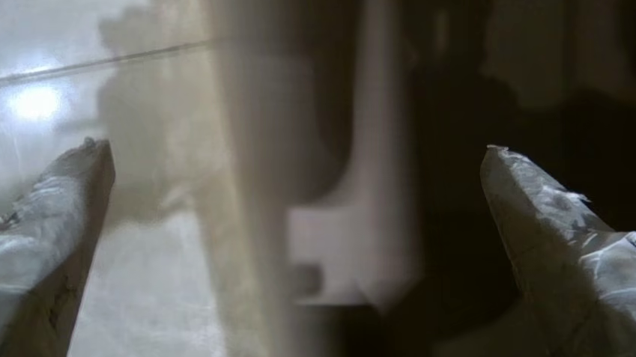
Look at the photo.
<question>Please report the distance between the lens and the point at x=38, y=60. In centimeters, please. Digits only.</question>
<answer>46.3</answer>
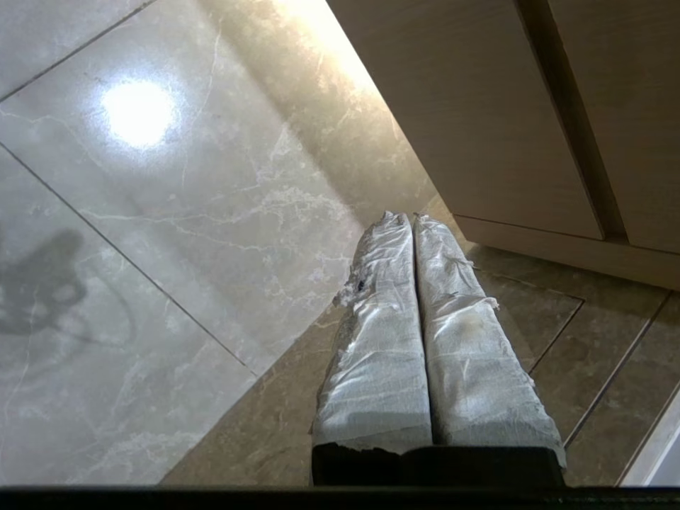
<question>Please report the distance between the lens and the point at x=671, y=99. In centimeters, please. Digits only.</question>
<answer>34.4</answer>
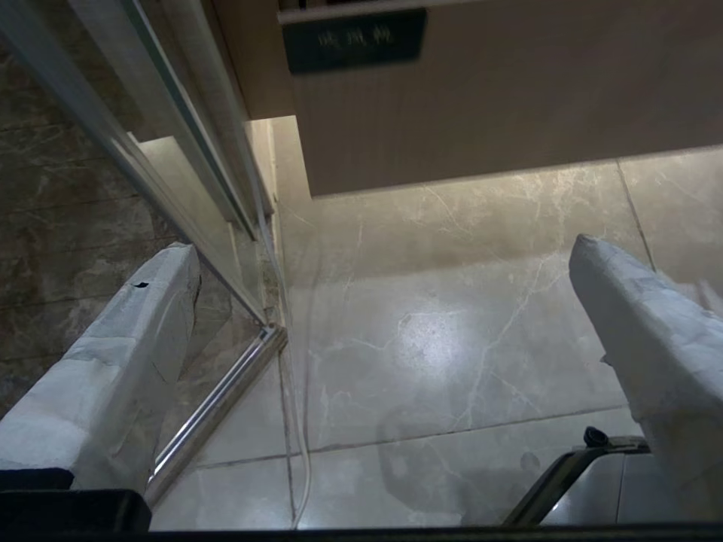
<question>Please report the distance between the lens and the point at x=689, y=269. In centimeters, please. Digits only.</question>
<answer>77.7</answer>
